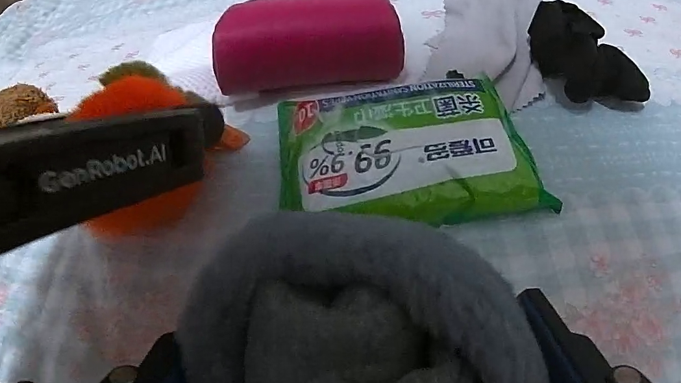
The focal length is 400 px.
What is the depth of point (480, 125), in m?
0.166
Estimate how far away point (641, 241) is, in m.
0.144
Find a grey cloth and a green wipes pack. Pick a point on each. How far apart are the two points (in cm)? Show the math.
Grey cloth: pixel (495, 30), depth ~ 23.3 cm
Green wipes pack: pixel (404, 153), depth ~ 16.3 cm
Offset in the image plane ~ 10.8 cm
Depth offset = 23.3 - 16.3 = 7.0 cm
Distance = sqrt(offset in the image plane**2 + depth offset**2) = sqrt(10.8**2 + 7.0**2) = 12.9 cm
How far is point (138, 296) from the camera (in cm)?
14.8
